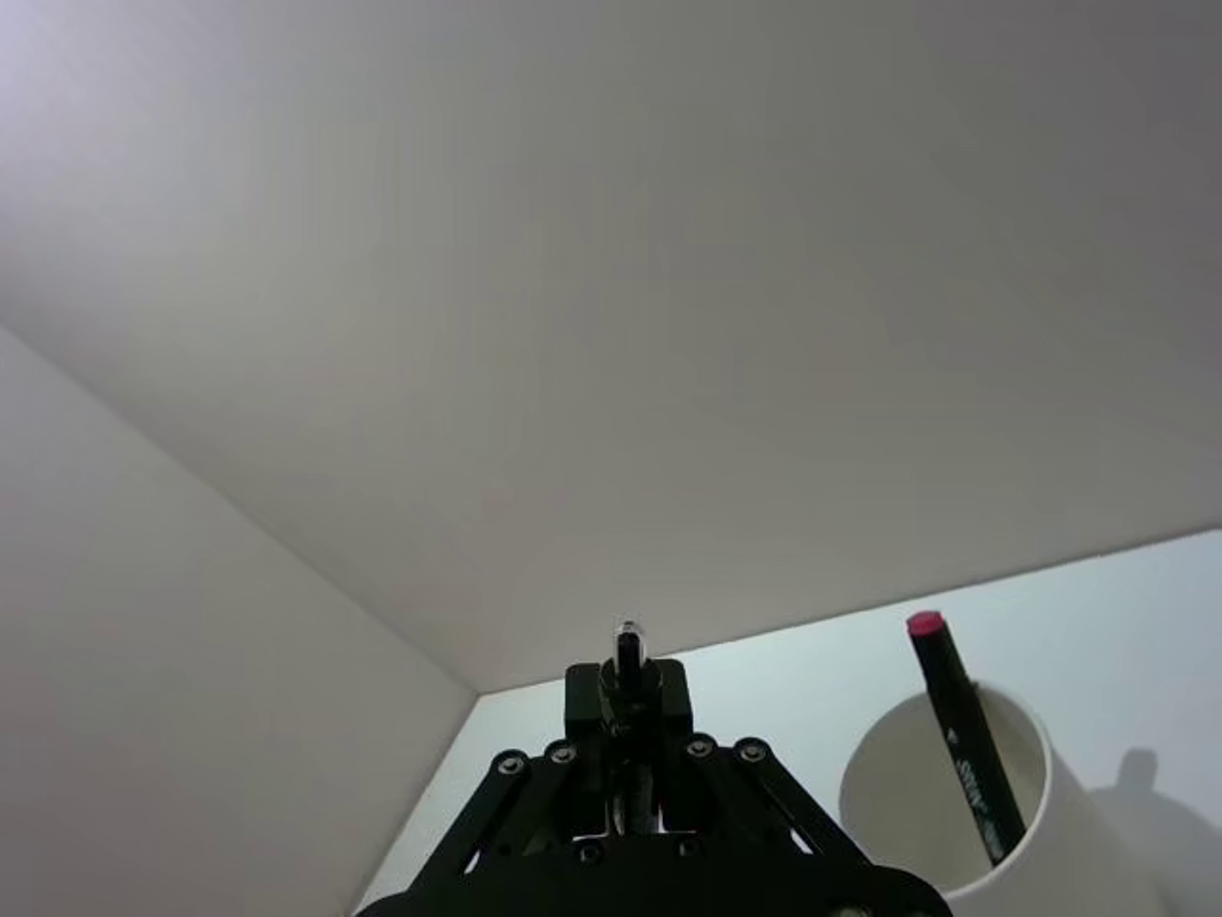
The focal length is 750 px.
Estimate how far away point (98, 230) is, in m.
0.597
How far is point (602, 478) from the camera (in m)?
0.590
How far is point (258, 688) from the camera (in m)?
0.807
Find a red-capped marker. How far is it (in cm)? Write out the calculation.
Location: (959, 734)
Endpoints: (945, 743), (990, 727)
Span in the image = √((990 − 945)² + (743 − 727)²) = 48 px
Real span ≈ 1.7 cm
Depth = focal length × real span ÷ span in the image = 750 × 1.7 ÷ 48 = 26.6 cm
